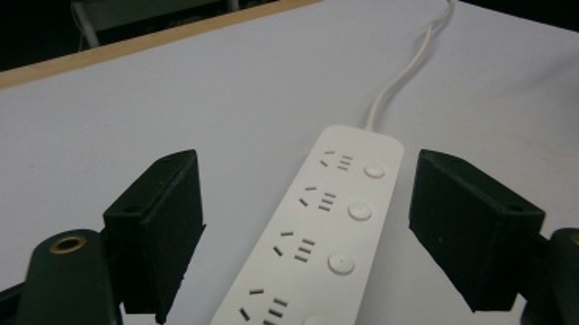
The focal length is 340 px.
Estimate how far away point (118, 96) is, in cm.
39.1
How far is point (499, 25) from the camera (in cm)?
52.8
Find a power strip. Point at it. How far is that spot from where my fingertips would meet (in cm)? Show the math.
Where the fingertips would meet: pixel (314, 194), depth ≈ 11.2 cm
Power strip: pixel (283, 324), depth ≈ 17.6 cm
Ahead = object depth − fingertip depth = 17.6 − 11.2 = 6.4 cm
Right of the fingertips ≈ -1.0 cm
Down from the fingertips ≈ 6.8 cm
Total distance = √(ahead² + right² + down²) = √(6.4² + (-1.0)² + 6.8²) = 9.4 cm
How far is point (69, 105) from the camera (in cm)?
37.8
